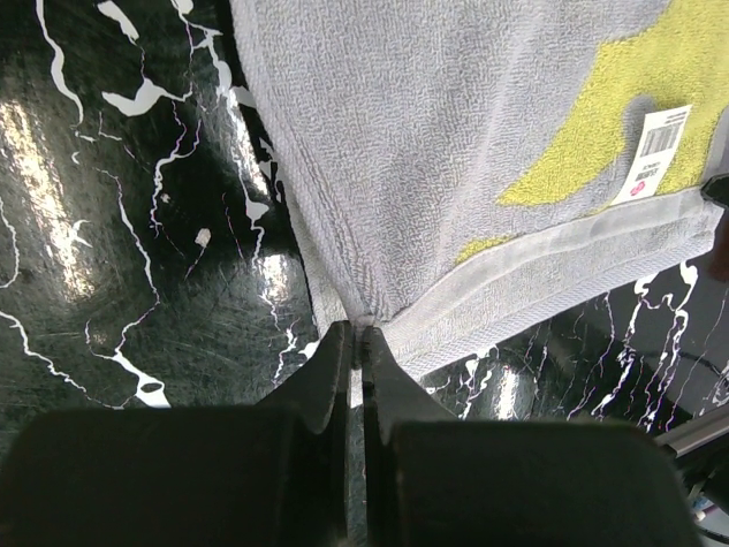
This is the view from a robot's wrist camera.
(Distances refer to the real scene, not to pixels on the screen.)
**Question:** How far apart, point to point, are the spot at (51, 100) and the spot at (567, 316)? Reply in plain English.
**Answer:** They're about 0.262 meters apart.

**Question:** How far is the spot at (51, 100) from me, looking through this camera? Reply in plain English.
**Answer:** I'd say 0.126 meters.

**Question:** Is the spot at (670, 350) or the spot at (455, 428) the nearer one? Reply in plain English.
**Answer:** Pretty sure it's the spot at (455, 428).

